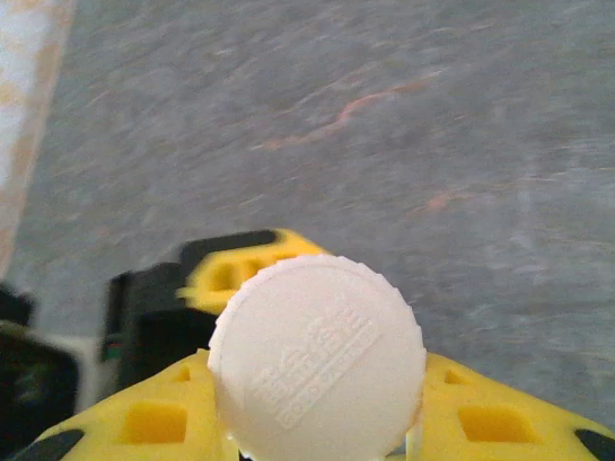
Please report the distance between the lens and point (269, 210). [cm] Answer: 40.5
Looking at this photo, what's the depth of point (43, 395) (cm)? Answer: 11.2
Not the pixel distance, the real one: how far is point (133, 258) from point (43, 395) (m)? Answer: 0.389
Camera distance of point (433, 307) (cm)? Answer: 32.2
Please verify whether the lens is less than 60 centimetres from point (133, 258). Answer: Yep.
